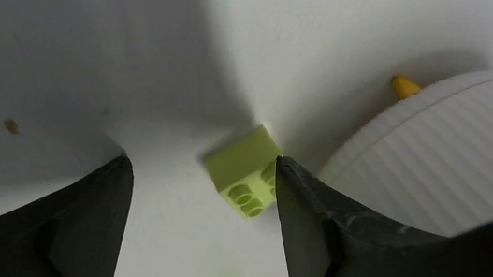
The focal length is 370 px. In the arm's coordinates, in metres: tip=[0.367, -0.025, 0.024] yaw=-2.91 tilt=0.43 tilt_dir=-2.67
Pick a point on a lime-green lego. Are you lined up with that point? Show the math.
Lime-green lego: pixel (241, 169)
Spot straight below the gripper: (191, 144)
Gap right in the picture ~ 0.016 m
Gap up in the picture ~ -0.007 m
Picture right, in the arm's axes = (cos(yaw), sin(yaw)) = (cos(-2.91), sin(-2.91)) = (-0.973, -0.230)
Picture up, in the arm's axes = (-sin(yaw), cos(yaw)) = (0.230, -0.973)
Move = gap right * picture right + gap up * picture up = 0.016 * (-0.973, -0.230) + (-0.007) * (0.230, -0.973) = (-0.017, 0.003) m
New position = tip + move = (0.367, -0.025) + (-0.017, 0.003) = (0.350, -0.022) m
Length of the move = sqrt((-0.017)**2 + 0.003**2) = 0.017 m
Lined up (within 0.02 m)? 0.017 < 0.02, so yes
